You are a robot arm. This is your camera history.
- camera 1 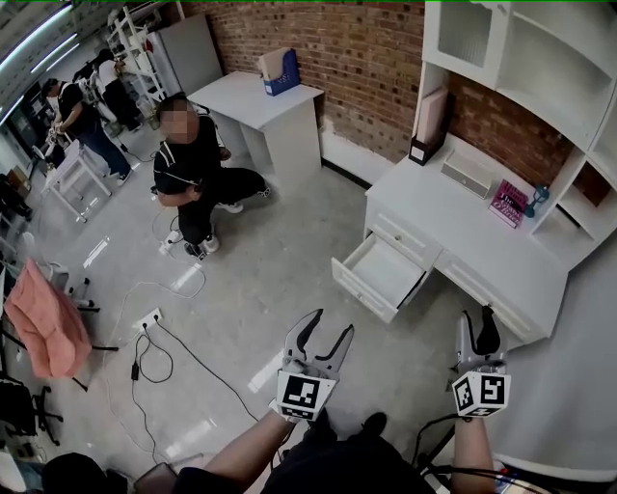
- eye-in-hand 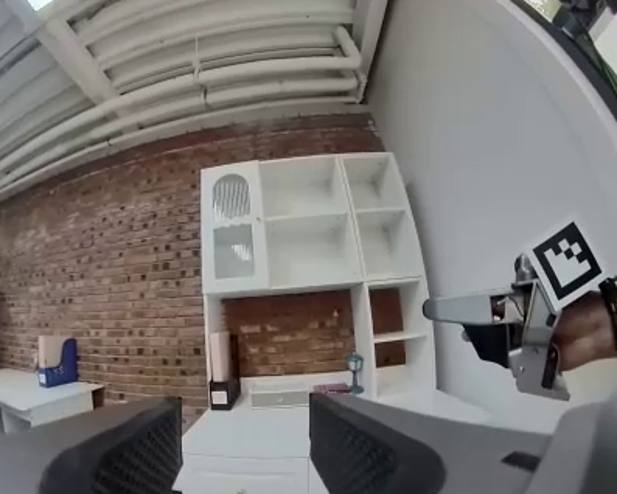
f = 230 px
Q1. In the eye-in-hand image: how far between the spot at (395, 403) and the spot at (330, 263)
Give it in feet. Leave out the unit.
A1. 2.4

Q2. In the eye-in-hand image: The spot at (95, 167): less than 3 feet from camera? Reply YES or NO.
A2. NO

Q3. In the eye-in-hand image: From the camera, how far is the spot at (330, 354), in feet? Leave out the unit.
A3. 4.0

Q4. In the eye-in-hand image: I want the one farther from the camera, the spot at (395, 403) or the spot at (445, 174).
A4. spot at (445, 174)

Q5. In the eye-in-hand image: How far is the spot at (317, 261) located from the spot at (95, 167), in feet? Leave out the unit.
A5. 6.3

